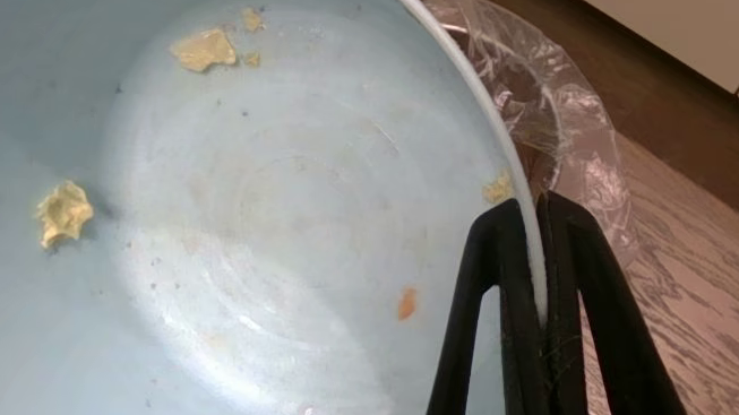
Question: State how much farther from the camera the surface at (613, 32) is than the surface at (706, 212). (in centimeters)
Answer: 12.4

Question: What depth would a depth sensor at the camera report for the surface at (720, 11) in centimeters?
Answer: 64.8

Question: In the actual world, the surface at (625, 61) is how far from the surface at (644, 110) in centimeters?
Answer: 7.3

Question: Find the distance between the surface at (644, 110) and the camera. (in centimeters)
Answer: 84.6

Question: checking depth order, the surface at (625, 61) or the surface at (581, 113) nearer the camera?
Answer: surface at (581, 113)

